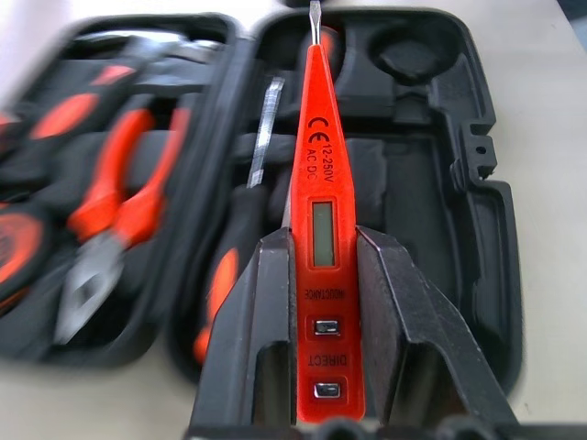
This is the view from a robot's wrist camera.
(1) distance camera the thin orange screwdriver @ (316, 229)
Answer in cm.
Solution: Approx. 9.2 centimeters
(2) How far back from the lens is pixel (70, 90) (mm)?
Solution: Approx. 231 millimeters
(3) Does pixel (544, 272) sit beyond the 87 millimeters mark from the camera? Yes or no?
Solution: Yes
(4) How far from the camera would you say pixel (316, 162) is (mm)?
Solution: Approx. 99 millimeters
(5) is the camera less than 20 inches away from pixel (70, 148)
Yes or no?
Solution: Yes
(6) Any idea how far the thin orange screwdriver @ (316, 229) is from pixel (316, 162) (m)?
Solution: Approx. 0.019 meters
